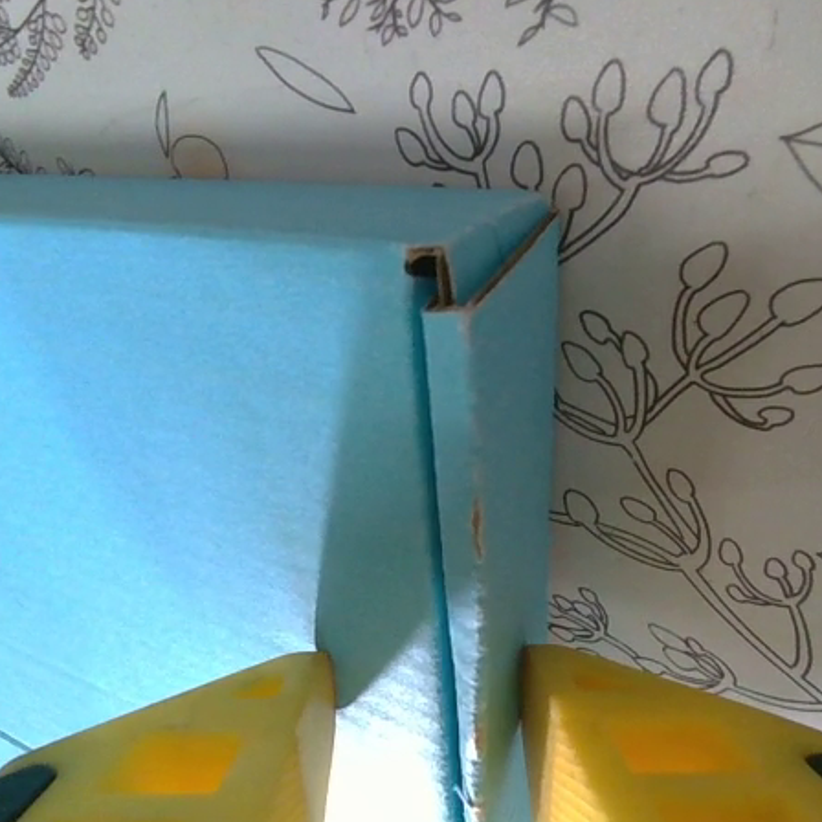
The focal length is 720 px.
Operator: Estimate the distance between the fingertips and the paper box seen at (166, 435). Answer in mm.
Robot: 46
